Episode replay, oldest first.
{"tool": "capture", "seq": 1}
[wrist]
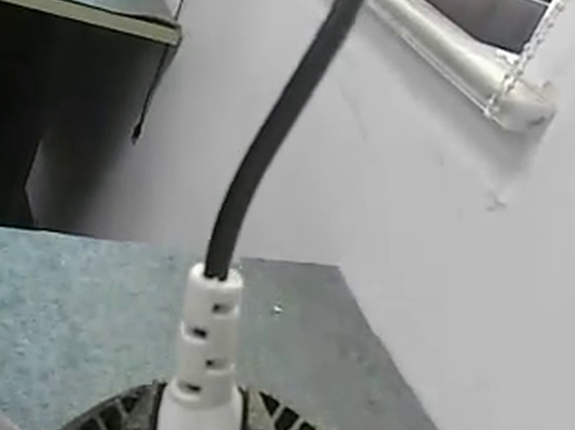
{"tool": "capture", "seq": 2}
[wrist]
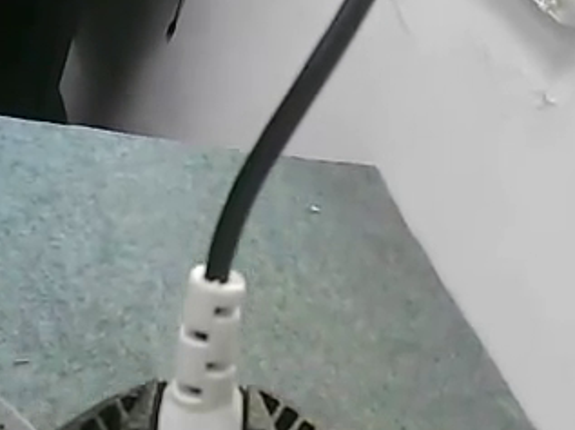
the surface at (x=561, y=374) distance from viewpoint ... 64.0 cm
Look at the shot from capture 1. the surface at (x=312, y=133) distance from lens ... 96.5 cm
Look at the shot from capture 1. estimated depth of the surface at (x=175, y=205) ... 123.4 cm
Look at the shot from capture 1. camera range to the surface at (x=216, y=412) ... 11.0 cm
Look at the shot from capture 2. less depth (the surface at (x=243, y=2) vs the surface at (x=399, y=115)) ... The surface at (x=399, y=115)
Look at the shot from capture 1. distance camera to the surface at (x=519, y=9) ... 77.4 cm
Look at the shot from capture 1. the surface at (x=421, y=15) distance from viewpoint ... 79.3 cm
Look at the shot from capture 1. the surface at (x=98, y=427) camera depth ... 10.8 cm
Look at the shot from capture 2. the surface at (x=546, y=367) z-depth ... 65.2 cm
